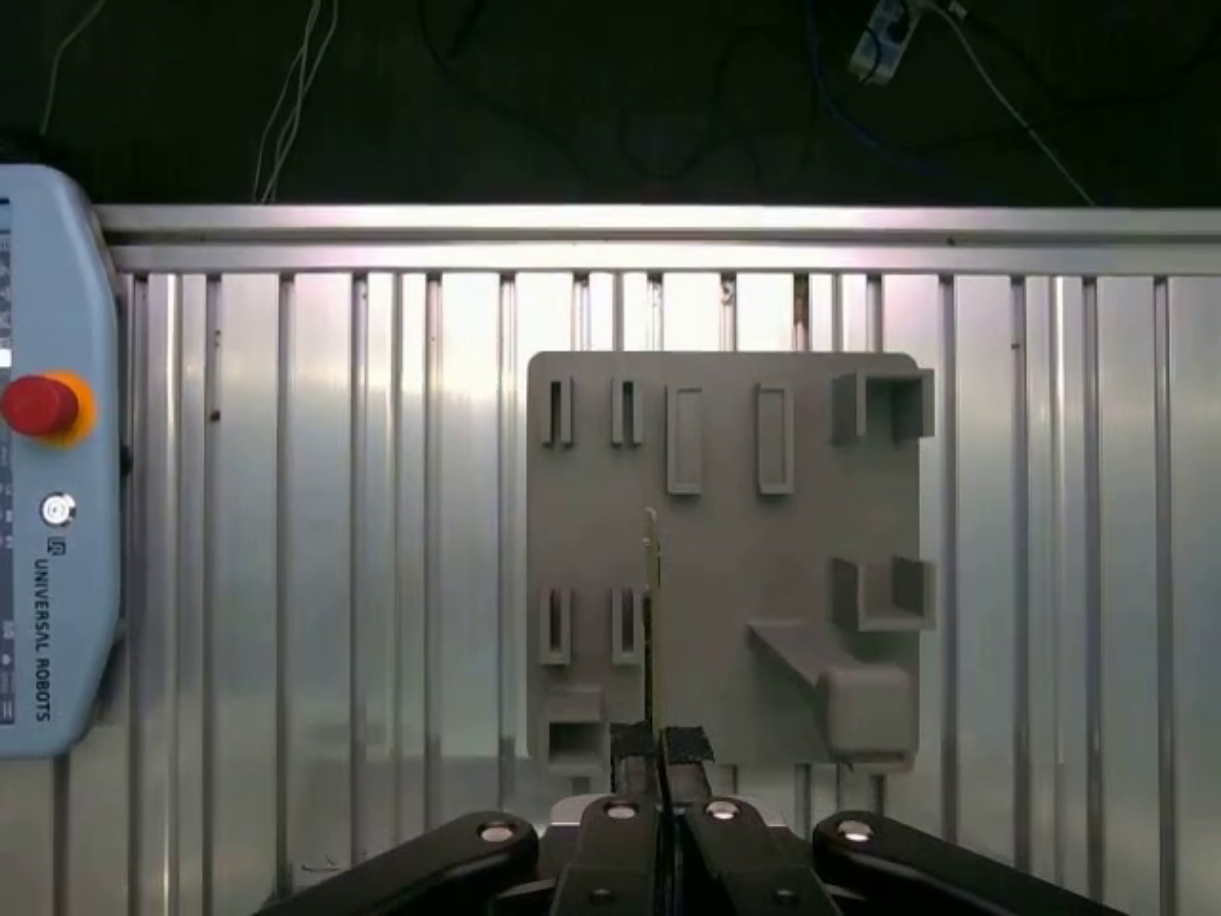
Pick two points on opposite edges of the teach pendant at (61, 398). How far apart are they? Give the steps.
Real size: about 28.9 cm
Edge pixels: (61, 172), (61, 752)
Size in the image = 752 - 172 = 580 px
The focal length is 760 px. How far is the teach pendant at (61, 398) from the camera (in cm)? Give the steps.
Depth = focal length * real size / size in the image = 760 * 28.9 / 580 = 37.9 cm
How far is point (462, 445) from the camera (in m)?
0.406
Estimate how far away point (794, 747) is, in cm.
39.9
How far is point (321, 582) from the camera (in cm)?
40.3
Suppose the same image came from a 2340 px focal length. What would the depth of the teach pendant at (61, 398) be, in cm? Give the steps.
Depth = focal length * real size / size in the image = 2340 * 28.9 / 580 = 116.6 cm
